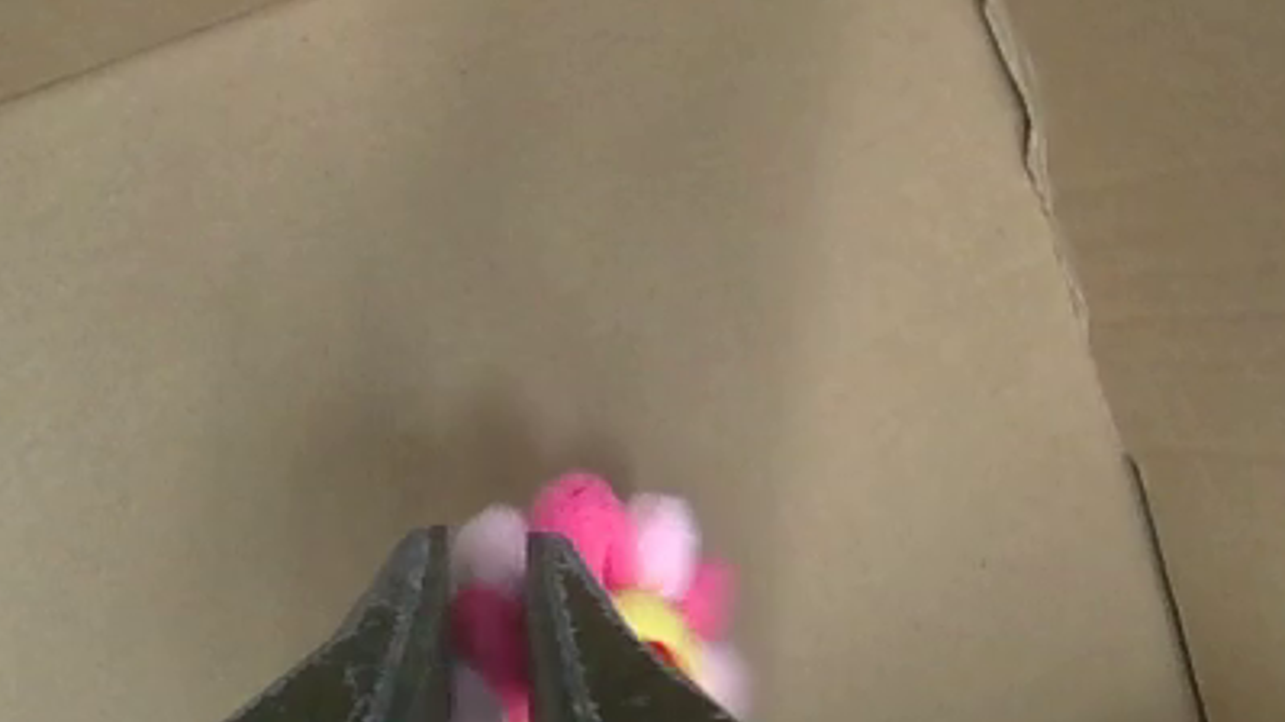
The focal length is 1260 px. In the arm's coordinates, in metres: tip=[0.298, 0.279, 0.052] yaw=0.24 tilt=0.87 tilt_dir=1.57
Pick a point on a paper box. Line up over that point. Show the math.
Paper box: at (140, 111)
Spot straight below the gripper: (475, 556)
Error right in the picture ~ -0.038 m
Error up in the picture ~ 0.058 m
Picture right, in the arm's axes = (cos(yaw), sin(yaw)) = (cos(0.24), sin(0.24)) = (0.971, 0.238)
Picture up, in the arm's axes = (-sin(yaw), cos(yaw)) = (-0.238, 0.971)
Move = error right * picture right + error up * picture up = -0.038 * (0.971, 0.238) + 0.058 * (-0.238, 0.971) = (-0.051, 0.047) m
Goal = tip + move = (0.298, 0.279) + (-0.051, 0.047) = (0.247, 0.326) m
Length of the move = sqrt((-0.051)**2 + 0.047**2) = 0.069 m
Lined up before moving (within 0.02 m)? 0.069 >= 0.02, so no
